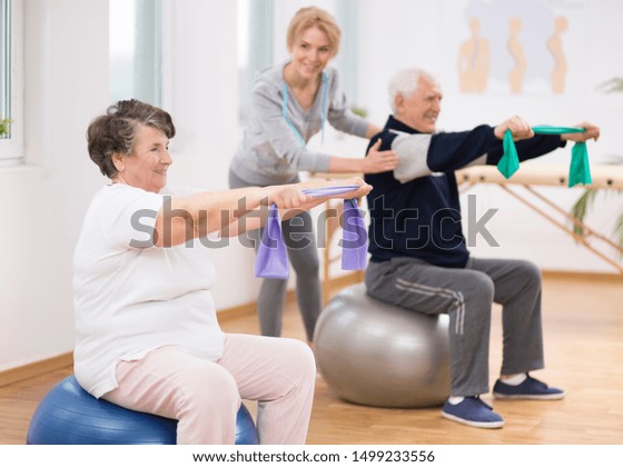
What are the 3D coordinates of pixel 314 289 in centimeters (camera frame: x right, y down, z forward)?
(1, 21, 681)

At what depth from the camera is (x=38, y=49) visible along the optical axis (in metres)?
6.48

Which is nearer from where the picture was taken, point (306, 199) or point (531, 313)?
point (306, 199)

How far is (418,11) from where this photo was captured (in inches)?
434

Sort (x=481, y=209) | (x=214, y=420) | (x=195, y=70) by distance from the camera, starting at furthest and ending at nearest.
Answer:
(x=481, y=209), (x=195, y=70), (x=214, y=420)

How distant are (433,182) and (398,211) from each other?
151mm

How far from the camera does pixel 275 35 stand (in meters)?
9.27

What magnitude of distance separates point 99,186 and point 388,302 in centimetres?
160

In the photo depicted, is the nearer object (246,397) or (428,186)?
(246,397)

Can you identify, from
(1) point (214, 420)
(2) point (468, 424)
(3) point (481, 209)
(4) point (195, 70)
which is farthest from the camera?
(3) point (481, 209)

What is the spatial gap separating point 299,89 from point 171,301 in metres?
2.51

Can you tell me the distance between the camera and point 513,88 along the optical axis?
423 inches

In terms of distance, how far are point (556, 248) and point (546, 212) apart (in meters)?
0.27

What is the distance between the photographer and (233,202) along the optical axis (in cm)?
378

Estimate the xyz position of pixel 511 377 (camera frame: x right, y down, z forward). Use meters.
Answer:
(0.70, 0.50, 6.24)

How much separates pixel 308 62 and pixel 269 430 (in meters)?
2.24

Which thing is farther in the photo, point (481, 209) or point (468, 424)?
point (481, 209)

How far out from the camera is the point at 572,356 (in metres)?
7.41

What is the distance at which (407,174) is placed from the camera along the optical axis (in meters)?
5.69

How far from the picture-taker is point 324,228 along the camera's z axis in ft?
31.1

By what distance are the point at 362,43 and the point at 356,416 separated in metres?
5.59

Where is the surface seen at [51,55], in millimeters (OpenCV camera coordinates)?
(-943, -648, 6464)

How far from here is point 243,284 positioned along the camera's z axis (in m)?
8.83
